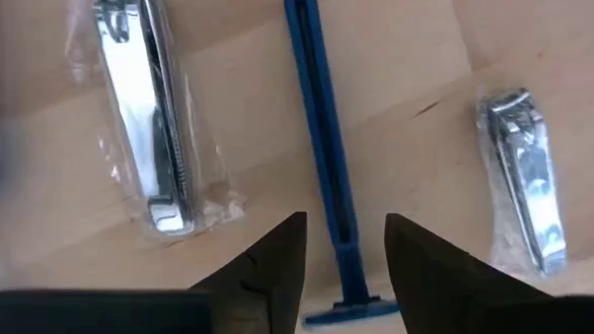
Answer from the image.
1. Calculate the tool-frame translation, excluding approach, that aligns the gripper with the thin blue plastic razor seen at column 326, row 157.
It's 0.9 cm to the left and 2.0 cm up in the gripper's frame.
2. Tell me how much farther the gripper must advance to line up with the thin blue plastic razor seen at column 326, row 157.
About 0.9 cm along the axis.
